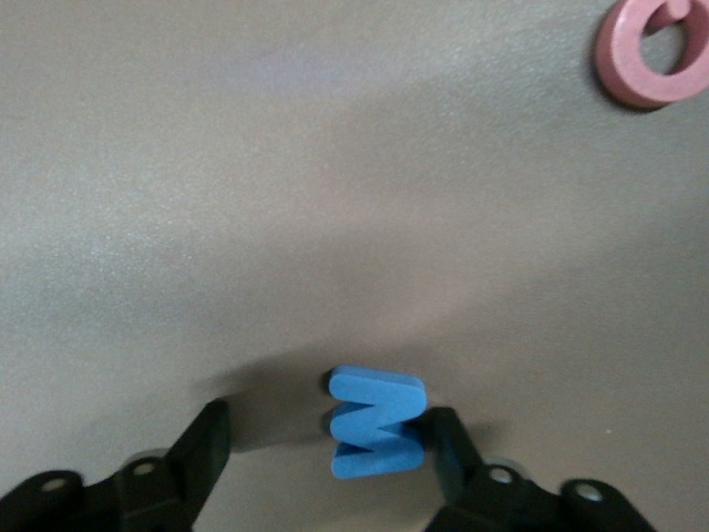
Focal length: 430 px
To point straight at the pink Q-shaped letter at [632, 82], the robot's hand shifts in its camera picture up.
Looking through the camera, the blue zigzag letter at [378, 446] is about 14.0 cm away.
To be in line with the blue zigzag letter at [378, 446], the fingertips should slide 1.7 cm to the right.
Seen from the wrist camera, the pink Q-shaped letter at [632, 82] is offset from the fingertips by 8.5 cm to the right.
